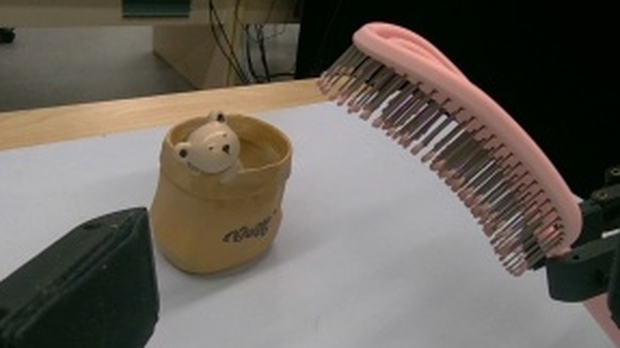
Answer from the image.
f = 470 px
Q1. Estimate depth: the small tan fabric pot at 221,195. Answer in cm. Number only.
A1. 26.1

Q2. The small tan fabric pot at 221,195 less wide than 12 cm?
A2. yes

